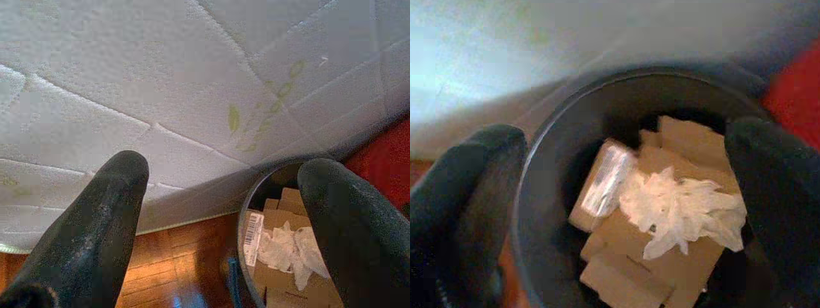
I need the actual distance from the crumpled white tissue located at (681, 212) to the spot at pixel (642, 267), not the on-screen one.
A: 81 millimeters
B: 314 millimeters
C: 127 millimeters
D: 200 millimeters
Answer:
A
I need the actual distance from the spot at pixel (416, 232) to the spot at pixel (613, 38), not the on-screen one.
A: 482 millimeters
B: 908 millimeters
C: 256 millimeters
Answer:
C
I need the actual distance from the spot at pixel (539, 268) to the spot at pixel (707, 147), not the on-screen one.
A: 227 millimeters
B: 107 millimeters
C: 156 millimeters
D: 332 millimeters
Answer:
A
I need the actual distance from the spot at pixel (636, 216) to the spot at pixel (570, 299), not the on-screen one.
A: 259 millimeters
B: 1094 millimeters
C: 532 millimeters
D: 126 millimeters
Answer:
D
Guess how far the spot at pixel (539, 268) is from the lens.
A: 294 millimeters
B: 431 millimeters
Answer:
A
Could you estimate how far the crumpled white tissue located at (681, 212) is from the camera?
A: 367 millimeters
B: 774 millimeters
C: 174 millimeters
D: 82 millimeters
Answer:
A
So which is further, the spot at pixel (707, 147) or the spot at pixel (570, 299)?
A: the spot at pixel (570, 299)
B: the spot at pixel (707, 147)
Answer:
B
